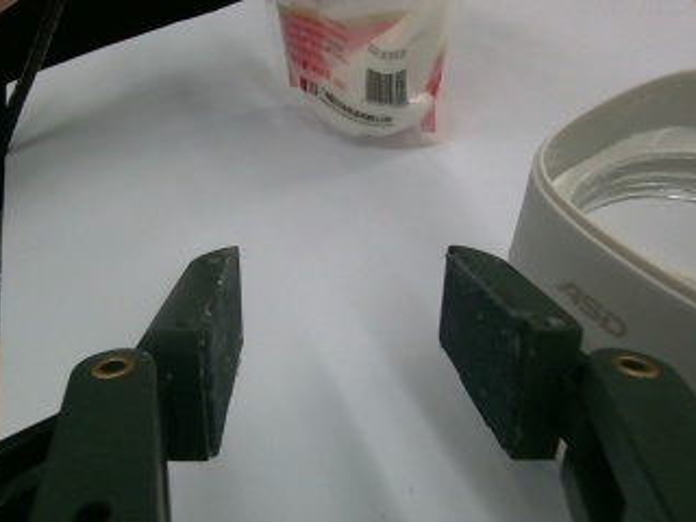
Q1. How far away does the surface at (x=42, y=125) sit from the point where this was shot?
(A) 376 millimeters
(B) 212 millimeters
(C) 119 millimeters
(D) 67 millimeters
A1. A

Q2. Quick sanity check: the surface at (x=492, y=153) more than 120 millimeters out from the camera?
(A) No
(B) Yes
A2. B

Q3. Say the depth of the surface at (x=555, y=368).
(A) 76 millimeters
(B) 36 millimeters
A3. A

Q4. What depth would a depth sensor at the camera report for the surface at (x=253, y=38)?
(A) 1967 millimeters
(B) 912 millimeters
(C) 423 millimeters
A4. C

Q5. Give the depth of the surface at (x=668, y=390) relative to the camera.
(A) 67 millimeters
(B) 34 millimeters
(C) 17 millimeters
A5. A

Q6. From this vantage point, how far off is the surface at (x=333, y=77)?
(A) 195 millimeters
(B) 276 millimeters
(C) 138 millimeters
(D) 390 millimeters
A6. B

Q7. Find out if the surface at (x=57, y=240) is farther than 600 millimeters from the camera
(A) No
(B) Yes
A7. A

